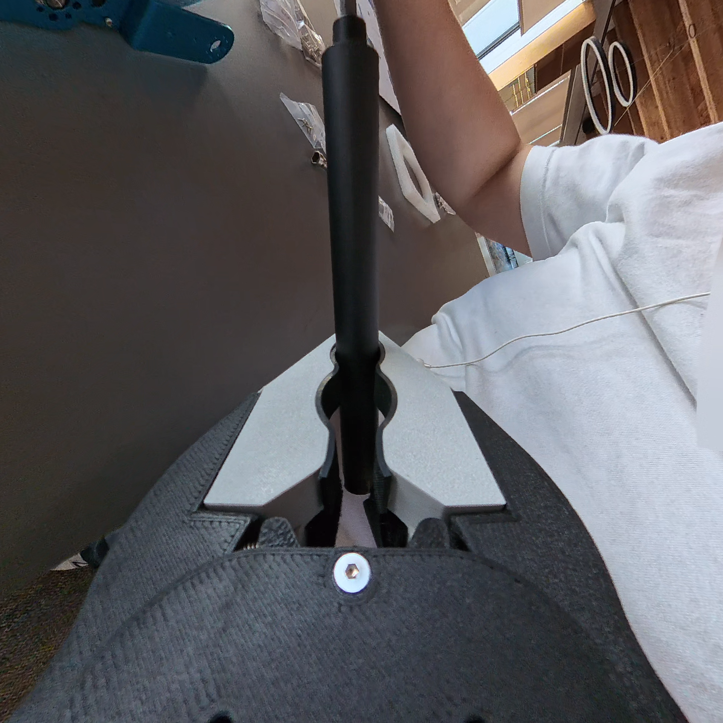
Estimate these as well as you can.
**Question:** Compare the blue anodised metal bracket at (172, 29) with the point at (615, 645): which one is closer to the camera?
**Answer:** the point at (615, 645)

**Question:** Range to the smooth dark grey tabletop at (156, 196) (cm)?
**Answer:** about 14 centimetres

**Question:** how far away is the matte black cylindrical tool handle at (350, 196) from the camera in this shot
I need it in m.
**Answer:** about 0.09 metres

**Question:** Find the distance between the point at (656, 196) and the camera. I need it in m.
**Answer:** about 0.22 metres

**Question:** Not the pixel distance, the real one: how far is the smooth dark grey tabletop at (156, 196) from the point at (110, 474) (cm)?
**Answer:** about 12 centimetres

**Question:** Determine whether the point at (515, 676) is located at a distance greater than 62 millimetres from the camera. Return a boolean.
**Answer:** false

